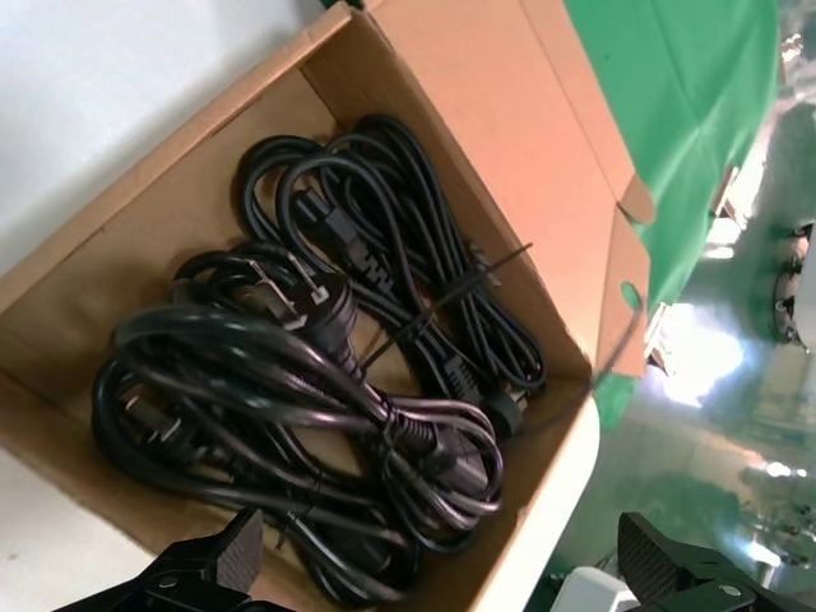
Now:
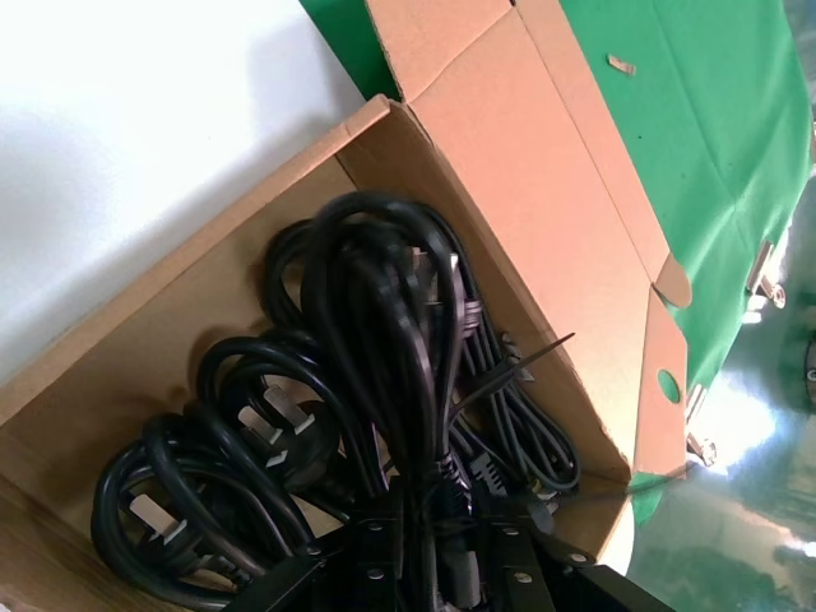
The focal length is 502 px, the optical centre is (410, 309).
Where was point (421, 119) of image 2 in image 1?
[382, 27]
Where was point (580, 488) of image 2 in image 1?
[547, 388]
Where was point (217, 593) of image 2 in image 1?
[216, 482]
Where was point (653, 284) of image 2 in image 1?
[618, 203]
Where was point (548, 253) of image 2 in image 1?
[513, 165]
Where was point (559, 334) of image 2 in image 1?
[523, 241]
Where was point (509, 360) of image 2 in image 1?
[476, 266]
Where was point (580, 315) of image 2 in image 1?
[545, 225]
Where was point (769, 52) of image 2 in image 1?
out of view
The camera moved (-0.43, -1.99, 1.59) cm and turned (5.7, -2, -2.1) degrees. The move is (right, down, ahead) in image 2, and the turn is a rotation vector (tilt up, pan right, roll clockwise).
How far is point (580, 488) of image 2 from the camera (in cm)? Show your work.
Same point in image 1: (547, 388)
Lens distortion: small
Without the rotation = (547, 388) rotated by (-5.7, 2, 2.1) degrees = (565, 447)
Disparity in y = 447 − 488 = -41 px
Pixels from centre = 447 − 309 = 138 px
Depth = (focal length × move down − pixels from centre × move ahead) ÷ disparity = (502 × (-1.99) − 138 × 1.59) ÷ (-41) = (-998.98 − 219.42) ÷ (-41) = -1218.4 ÷ (-41) = 29.7 cm
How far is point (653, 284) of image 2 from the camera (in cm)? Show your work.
Same point in image 1: (618, 203)
Lens distortion: small
Without the rotation = (618, 203) rotated by (-5.7, 2, 2.1) degrees = (638, 261)
Disparity in y = 261 − 284 = -23 px
Pixels from centre = 261 − 309 = -48 px
Depth = (focal length × move down − pixels from centre × move ahead) ÷ disparity = (502 × (-1.99) − (-48) × 1.59) ÷ (-23) = (-998.98 − (-76.32)) ÷ (-23) = -922.66 ÷ (-23) = 40.1 cm
